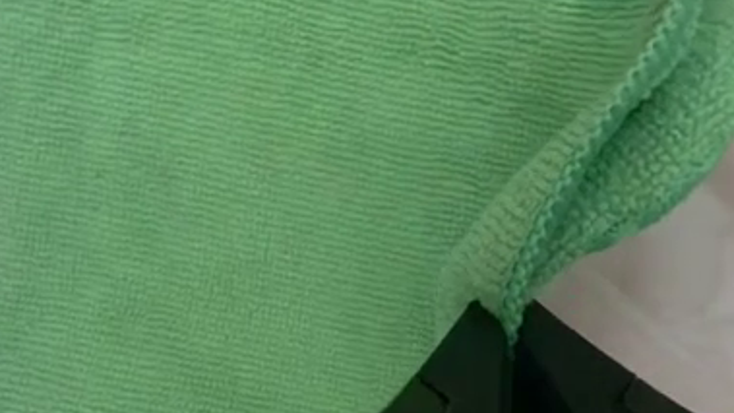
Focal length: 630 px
<question>How far is the point at [219, 72] from me, looking through this camera, in millimeters? Just the number.</question>
<answer>158</answer>
<question>The point at [512, 307] is less than 54 millimetres from camera, true?</question>
<answer>no</answer>
<question>is the point at [628, 179] nearer to camera compared to the point at [403, 202]</question>
<answer>yes</answer>
<question>Depth of the point at [66, 388] from the viewer, in millimeters? Just the number.</question>
<answer>169</answer>
<question>what depth is the point at [277, 43] at
Give it in millimeters. Just the number.</question>
<answer>155</answer>
<question>how far away is the point at [277, 43] from the point at [370, 220]
Give it in millimeters. Just the number.</question>
<answer>48</answer>
<question>I want to know how far the point at [370, 220] is from the camera. Give it in millimeters. Just the number.</question>
<answer>156</answer>
<question>Determine the distance from the point at [66, 388] to the point at [219, 72]. Give it in millimeters. Just the number.</question>
<answer>90</answer>
